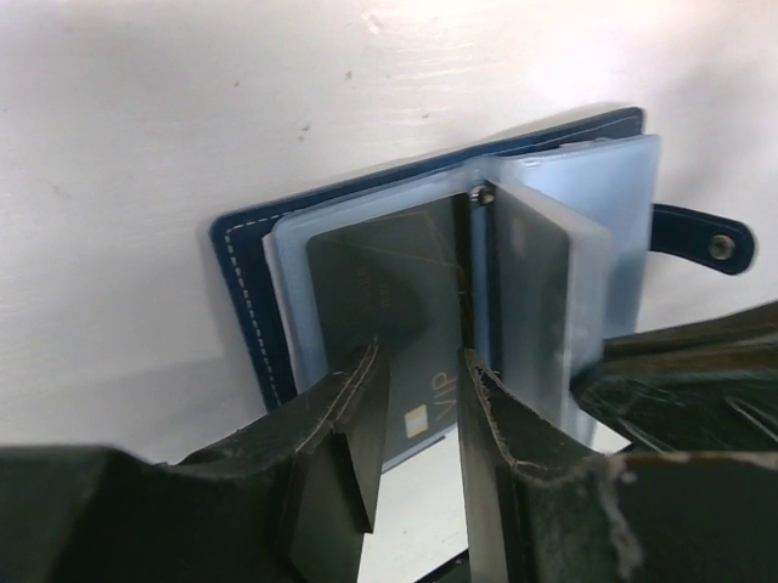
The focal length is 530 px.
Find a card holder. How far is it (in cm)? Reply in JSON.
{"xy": [366, 260], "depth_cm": 14.8}
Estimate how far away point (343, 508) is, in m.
0.091
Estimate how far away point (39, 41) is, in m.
0.097
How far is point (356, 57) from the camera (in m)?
0.132
